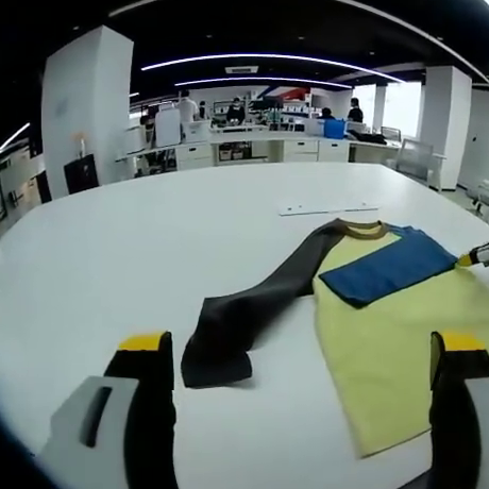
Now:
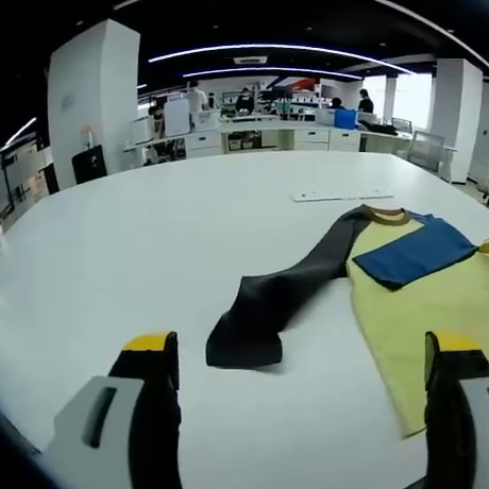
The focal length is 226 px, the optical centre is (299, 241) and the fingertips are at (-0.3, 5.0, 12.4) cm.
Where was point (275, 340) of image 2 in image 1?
[244, 358]
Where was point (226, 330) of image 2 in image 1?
[194, 352]
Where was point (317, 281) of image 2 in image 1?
[281, 300]
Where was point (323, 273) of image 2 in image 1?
[288, 292]
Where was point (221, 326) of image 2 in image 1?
[189, 349]
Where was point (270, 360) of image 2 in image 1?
[240, 376]
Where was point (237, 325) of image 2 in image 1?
[203, 348]
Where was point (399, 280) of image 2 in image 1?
[365, 297]
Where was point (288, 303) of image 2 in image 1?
[251, 324]
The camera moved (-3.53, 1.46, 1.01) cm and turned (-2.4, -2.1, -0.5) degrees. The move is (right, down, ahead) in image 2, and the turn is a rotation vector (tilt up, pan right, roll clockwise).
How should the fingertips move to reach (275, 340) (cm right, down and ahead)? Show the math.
Same point in image 1: (244, 358)
Lens distortion: too large to triangulate
Estimated depth ≈ 23.4 cm
Right of the camera ≈ -2.7 cm
Down from the camera ≈ 11.1 cm
Offset = (right, down, depth) − fingertips = (-2.7, 11.1, 23.4) − (-0.3, 5.0, 12.4) = (-2.4, 6.1, 11.0) cm
Between the fingers? no
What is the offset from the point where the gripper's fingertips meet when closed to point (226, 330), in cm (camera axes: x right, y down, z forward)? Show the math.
Same point in image 1: (194, 352)
Lens distortion: too large to triangulate
Estimated depth ≈ 23.3 cm
Right of the camera ≈ -8.3 cm
Down from the camera ≈ 10.1 cm
Offset = (right, down, depth) − fingertips = (-8.3, 10.1, 23.3) − (-0.3, 5.0, 12.4) = (-8.0, 5.1, 10.9) cm
Between the fingers? no
